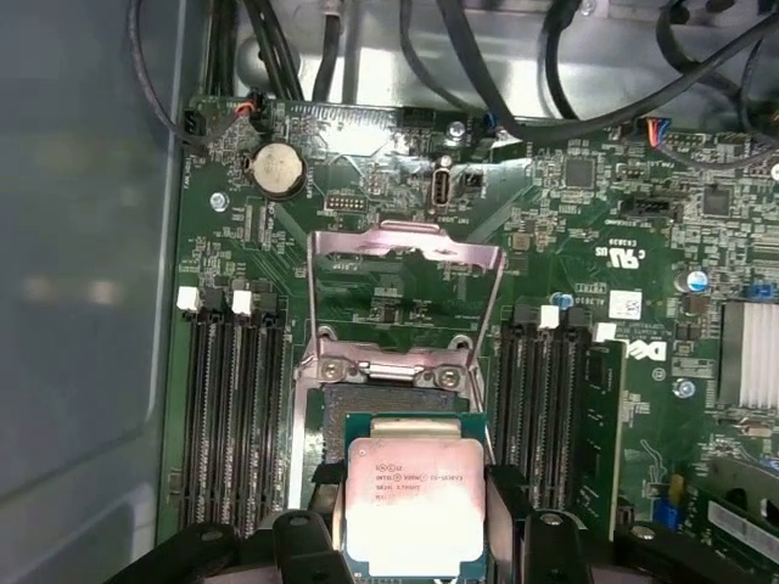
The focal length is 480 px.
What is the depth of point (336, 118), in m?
0.199
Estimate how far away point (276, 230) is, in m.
0.198
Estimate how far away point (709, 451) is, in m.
0.197
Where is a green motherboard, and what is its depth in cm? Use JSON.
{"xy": [631, 240], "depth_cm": 19.9}
